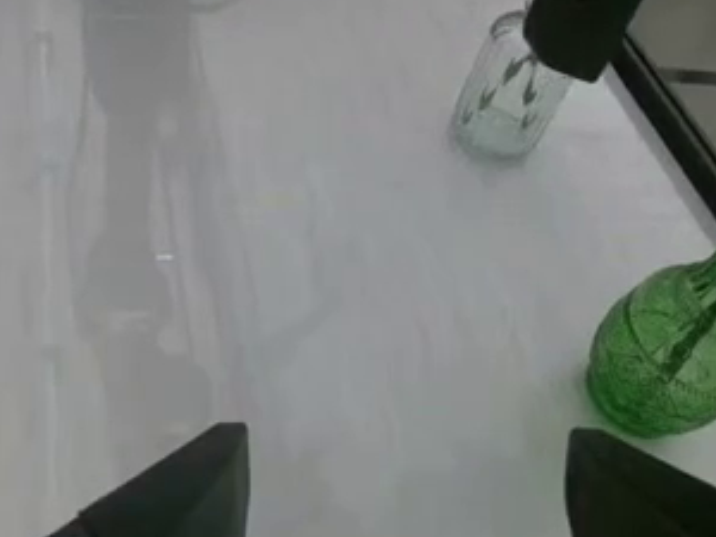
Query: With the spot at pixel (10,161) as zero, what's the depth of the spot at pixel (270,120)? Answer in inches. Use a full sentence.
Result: The spot at pixel (270,120) is farther from the camera than the spot at pixel (10,161) by 3.1 inches.
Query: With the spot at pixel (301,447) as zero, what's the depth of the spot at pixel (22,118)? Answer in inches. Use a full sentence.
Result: The spot at pixel (22,118) is farther from the camera than the spot at pixel (301,447) by 3.3 inches.
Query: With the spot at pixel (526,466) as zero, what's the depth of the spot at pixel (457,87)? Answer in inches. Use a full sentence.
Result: The spot at pixel (457,87) is farther from the camera than the spot at pixel (526,466) by 7.5 inches.
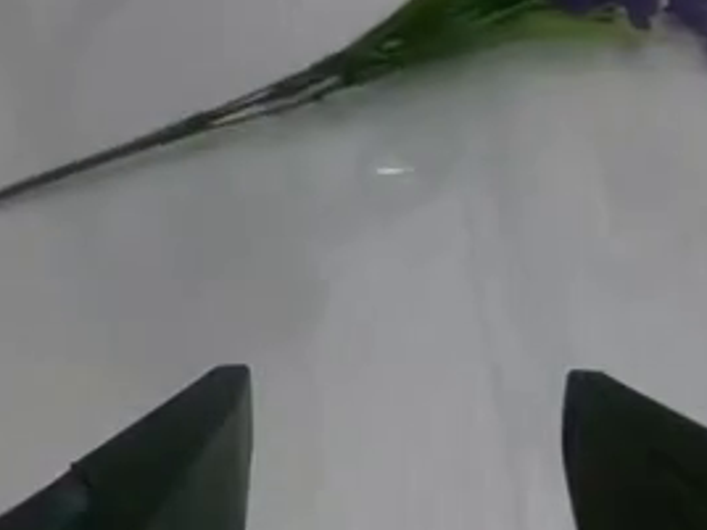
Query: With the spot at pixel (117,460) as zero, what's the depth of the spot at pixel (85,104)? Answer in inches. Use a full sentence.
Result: The spot at pixel (85,104) is farther from the camera than the spot at pixel (117,460) by 12.4 inches.
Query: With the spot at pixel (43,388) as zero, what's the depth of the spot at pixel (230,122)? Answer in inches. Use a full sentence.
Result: The spot at pixel (230,122) is farther from the camera than the spot at pixel (43,388) by 2.8 inches.
